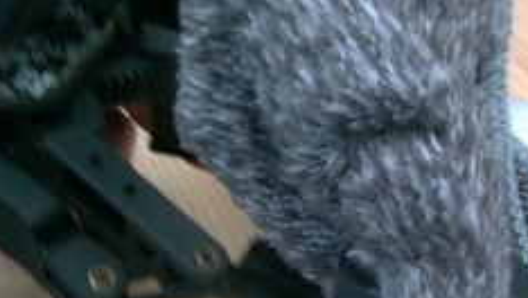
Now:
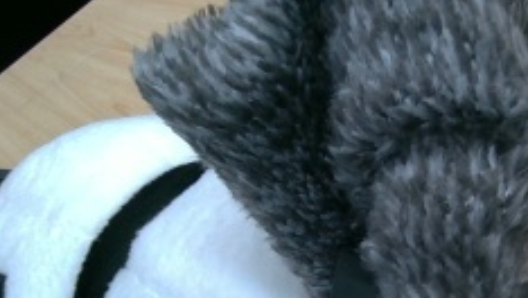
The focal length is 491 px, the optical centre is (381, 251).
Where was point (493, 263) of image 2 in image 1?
moved
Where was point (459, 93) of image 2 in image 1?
moved
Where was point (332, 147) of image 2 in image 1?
moved
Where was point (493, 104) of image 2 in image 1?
moved
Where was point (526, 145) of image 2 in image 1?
moved
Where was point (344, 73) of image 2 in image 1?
moved
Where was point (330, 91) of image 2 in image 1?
moved
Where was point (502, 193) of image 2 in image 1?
moved
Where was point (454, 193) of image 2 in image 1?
moved
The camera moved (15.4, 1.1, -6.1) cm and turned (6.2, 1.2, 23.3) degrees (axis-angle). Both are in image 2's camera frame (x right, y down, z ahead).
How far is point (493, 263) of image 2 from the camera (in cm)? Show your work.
In image 1: it moved, so can't triangulate
Depth by eye ≈ 7.4 cm
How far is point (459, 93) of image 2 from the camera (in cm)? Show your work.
In image 1: it moved, so can't triangulate
Depth by eye ≈ 7.1 cm
